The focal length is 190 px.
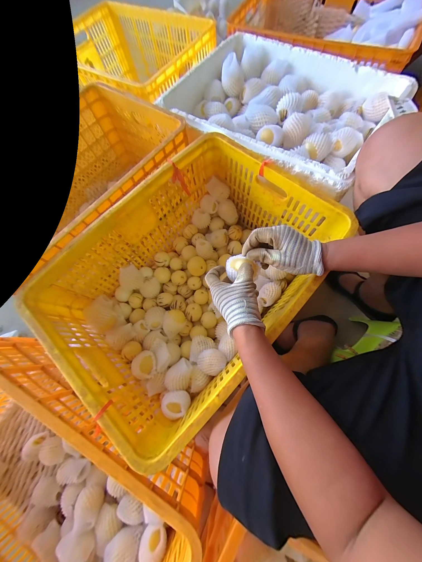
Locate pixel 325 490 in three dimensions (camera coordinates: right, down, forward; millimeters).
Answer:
(109, 200, 182)

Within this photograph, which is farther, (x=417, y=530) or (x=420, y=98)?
(x=420, y=98)

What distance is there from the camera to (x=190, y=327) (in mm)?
557

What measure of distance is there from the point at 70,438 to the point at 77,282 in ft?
1.04

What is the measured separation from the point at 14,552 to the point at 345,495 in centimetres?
76.0

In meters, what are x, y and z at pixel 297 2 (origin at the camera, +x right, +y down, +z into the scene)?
(0.340, -1.100, 0.756)

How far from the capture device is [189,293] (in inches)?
24.65

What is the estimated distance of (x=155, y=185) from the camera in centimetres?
45.0

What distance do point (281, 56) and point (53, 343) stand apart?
1.00 meters

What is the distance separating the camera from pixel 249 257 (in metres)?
0.34

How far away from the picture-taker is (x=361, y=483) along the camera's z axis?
0.602 ft

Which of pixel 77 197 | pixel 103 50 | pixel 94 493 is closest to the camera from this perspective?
pixel 94 493

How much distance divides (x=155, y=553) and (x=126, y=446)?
286mm

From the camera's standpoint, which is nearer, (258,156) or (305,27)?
(258,156)

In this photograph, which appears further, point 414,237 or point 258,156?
point 258,156

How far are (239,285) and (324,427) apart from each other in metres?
0.20

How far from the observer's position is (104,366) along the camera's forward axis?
41.4 cm

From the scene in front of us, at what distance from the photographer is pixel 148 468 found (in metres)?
0.28

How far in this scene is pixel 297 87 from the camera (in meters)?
0.62

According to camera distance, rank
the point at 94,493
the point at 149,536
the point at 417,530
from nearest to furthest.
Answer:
the point at 417,530
the point at 149,536
the point at 94,493

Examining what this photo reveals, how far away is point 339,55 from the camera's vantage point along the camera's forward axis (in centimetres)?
55.3

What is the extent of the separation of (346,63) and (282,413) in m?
0.90

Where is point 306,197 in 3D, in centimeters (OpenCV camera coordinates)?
(20.8, -18.3, 41.9)
